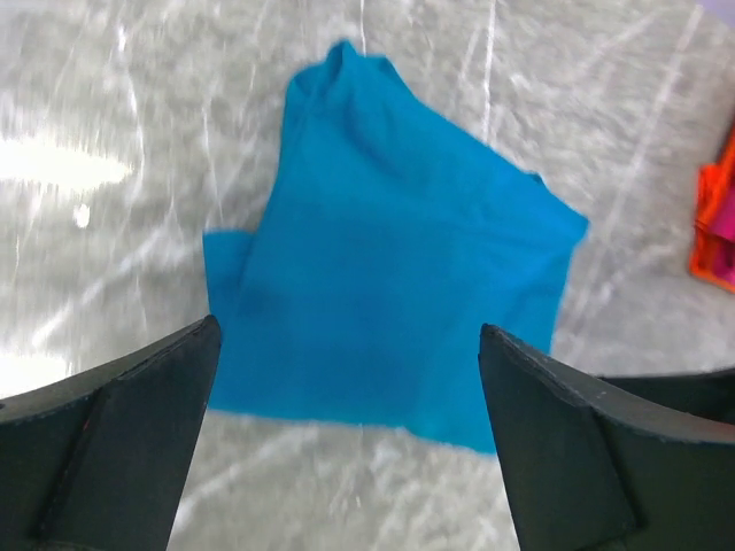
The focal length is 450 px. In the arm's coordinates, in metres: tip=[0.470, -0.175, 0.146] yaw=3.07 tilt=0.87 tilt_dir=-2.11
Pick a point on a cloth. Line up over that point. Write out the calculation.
Cloth: pixel (404, 238)
Spot straight below the gripper: (258, 285)
Offset right in the image ≈ 0.088 m
Offset up in the image ≈ 0.025 m
Image right, in the arm's axes = (cos(yaw), sin(yaw)) = (cos(3.07), sin(3.07)) = (-0.997, 0.072)
Image up, in the arm's axes = (-sin(yaw), cos(yaw)) = (-0.072, -0.997)
Move = offset right × image right + offset up × image up = 0.088 × (-0.997, 0.072) + 0.025 × (-0.072, -0.997) = (-0.090, -0.019) m
Target = tip + move = (0.470, -0.175) + (-0.090, -0.019) = (0.380, -0.194) m
Distance to move = √((-0.090)² + (-0.019)²) = 0.092 m
Already lined up (within 0.02 m)? 0.092 ≥ 0.02, so no
